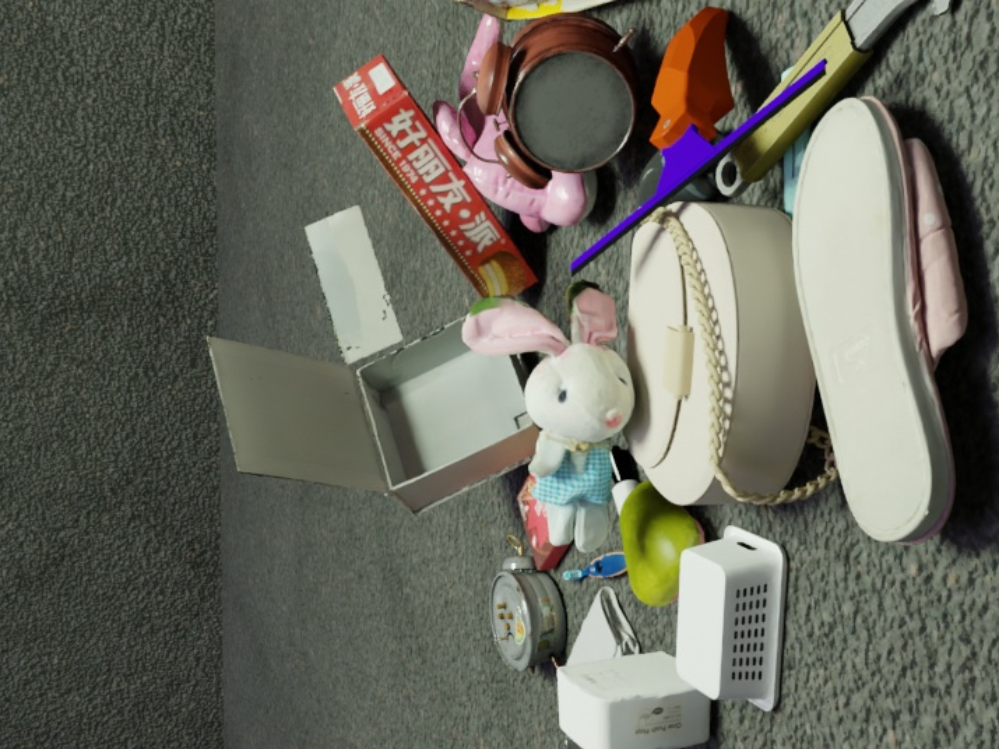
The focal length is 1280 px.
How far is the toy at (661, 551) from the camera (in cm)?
104.8
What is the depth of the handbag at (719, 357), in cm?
91.5
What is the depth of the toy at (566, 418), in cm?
95.7
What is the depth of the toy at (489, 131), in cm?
118.0
